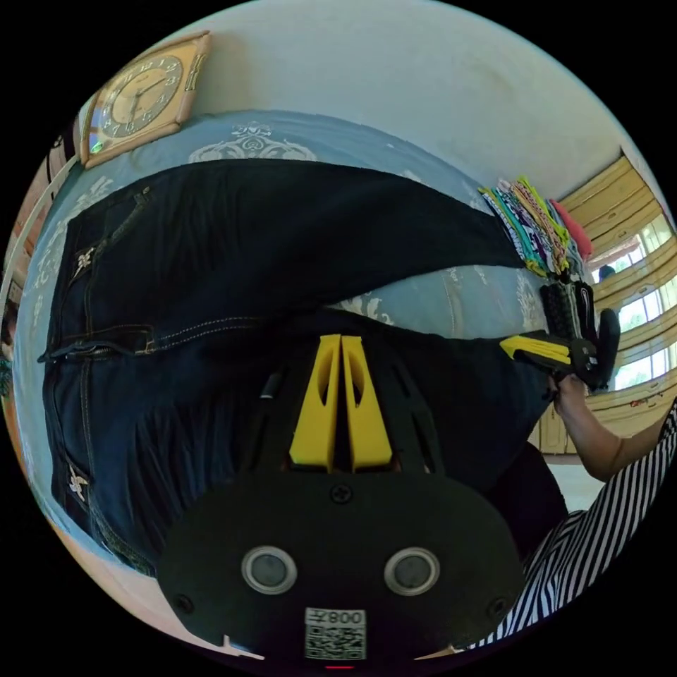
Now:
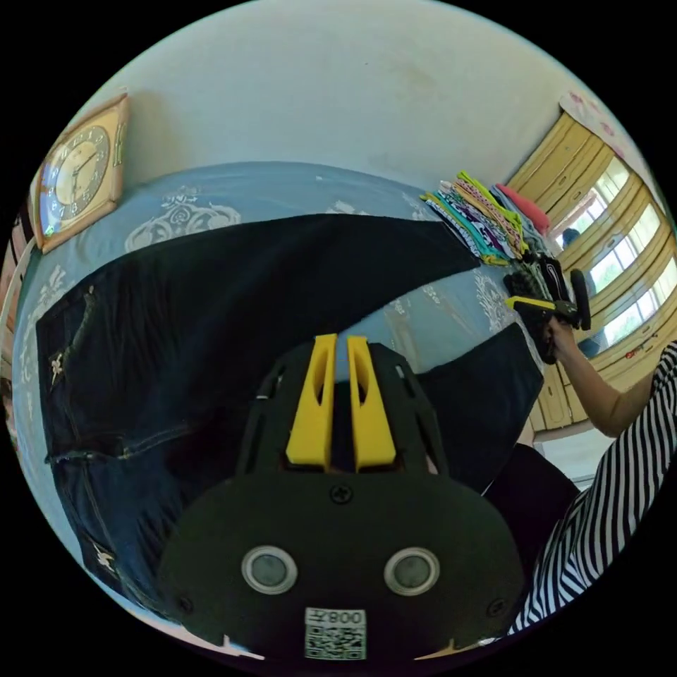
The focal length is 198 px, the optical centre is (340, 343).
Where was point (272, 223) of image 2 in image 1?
[348, 169]
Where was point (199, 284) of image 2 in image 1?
[274, 201]
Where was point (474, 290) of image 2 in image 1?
[515, 286]
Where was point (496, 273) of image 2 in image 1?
[535, 280]
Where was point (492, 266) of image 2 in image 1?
[532, 272]
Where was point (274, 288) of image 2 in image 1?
[349, 222]
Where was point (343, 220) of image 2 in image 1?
[410, 186]
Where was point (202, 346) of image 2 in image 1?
[271, 254]
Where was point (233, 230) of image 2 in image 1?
[310, 165]
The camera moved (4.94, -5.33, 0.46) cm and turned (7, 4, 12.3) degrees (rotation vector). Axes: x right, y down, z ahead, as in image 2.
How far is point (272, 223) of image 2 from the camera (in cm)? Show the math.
In image 1: (348, 169)
Lens distortion: too large to triangulate
Depth by eye ≈ 28.8 cm
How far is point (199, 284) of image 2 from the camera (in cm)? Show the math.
In image 1: (274, 201)
Lens distortion: too large to triangulate
Depth by eye ≈ 20.7 cm
